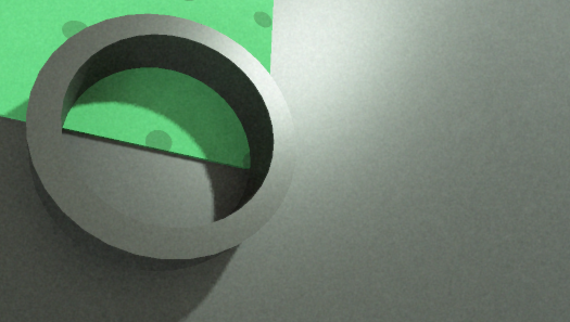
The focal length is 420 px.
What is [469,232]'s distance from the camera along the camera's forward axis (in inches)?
9.15

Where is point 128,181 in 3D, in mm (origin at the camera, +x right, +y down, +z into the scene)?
(-60, 8, 159)

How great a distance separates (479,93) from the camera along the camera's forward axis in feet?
0.937

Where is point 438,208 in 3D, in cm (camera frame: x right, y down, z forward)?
(7.9, 2.4, 22.9)

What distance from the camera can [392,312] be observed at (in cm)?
19.2

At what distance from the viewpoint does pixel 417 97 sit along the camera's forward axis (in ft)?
0.839

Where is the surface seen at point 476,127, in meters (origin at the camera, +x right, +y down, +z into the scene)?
(0.118, -0.022, 0.270)

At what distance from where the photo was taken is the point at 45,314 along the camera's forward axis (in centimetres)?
13.3

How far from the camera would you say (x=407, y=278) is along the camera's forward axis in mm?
203

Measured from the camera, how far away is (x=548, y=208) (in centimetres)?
27.1

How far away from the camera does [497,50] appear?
12.52 inches

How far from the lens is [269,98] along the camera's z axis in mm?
172
